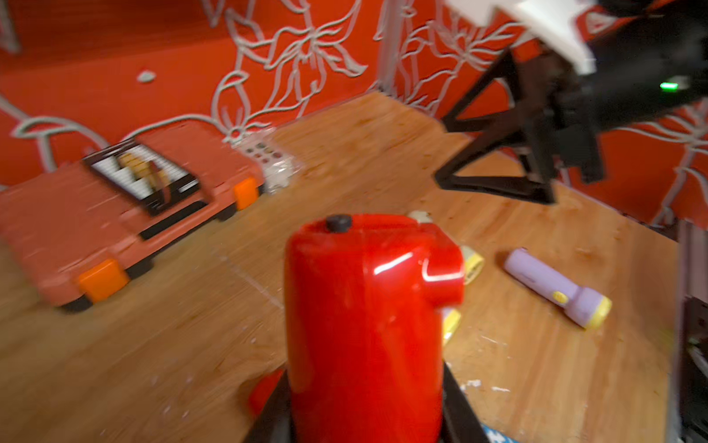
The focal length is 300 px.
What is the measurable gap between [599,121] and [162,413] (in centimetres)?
41.3

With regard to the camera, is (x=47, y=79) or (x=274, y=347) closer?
(x=274, y=347)

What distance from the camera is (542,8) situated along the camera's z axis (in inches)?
5.14

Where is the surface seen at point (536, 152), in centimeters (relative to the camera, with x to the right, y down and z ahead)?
(11.4, -4.1, 17.8)

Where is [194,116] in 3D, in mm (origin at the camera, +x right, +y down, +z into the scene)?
(-282, -175, 530)

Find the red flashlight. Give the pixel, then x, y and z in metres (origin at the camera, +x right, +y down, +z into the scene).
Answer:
(364, 339), at (0.002, 0.021, 0.059)

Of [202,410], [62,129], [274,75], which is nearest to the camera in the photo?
[202,410]

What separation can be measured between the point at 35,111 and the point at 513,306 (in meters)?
0.66

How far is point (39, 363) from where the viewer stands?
31.3 cm

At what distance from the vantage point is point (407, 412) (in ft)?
0.21

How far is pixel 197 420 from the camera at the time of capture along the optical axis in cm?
29.1

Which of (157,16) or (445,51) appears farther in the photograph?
(445,51)

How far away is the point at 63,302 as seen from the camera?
322 millimetres

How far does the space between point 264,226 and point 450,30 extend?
618 millimetres

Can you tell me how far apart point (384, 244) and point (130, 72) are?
536mm

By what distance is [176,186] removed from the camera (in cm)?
37.9

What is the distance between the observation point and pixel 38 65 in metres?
0.36

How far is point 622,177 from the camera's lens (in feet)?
1.94
